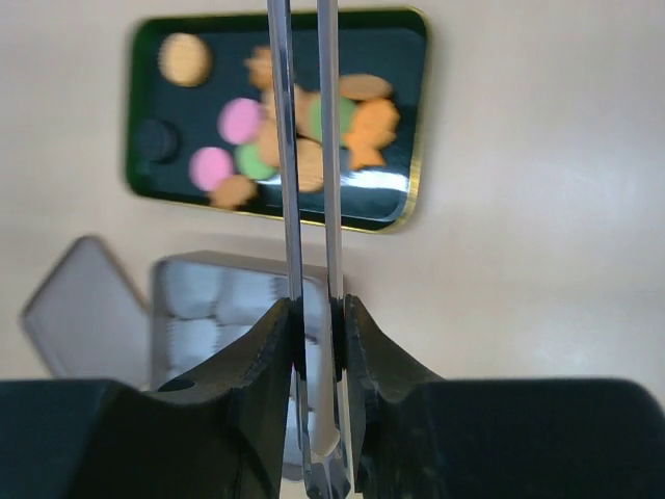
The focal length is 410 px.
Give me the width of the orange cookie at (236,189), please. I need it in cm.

4.0 centimetres

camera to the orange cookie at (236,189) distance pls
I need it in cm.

38.2 centimetres

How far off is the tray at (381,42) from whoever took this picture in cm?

33.9 centimetres

